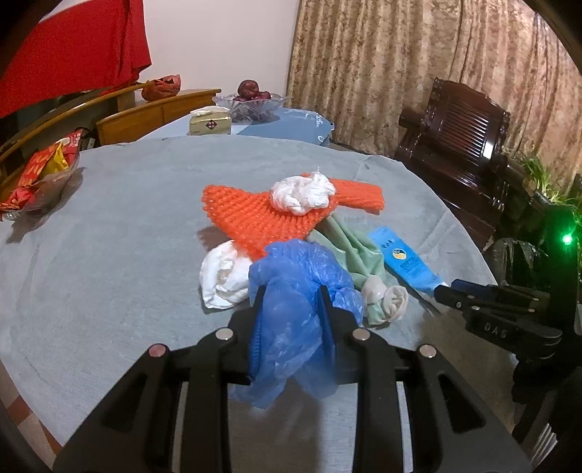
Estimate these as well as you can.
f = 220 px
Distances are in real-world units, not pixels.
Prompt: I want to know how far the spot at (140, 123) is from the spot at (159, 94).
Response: 237 millimeters.

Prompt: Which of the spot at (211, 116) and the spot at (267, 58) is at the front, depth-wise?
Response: The spot at (211, 116).

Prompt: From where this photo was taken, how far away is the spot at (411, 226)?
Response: 302 millimeters.

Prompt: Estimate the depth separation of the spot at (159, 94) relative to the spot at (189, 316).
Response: 767 millimeters.

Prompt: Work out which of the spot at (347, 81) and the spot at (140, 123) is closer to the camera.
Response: The spot at (140, 123).

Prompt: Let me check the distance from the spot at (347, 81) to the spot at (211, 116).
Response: 1912 millimeters.

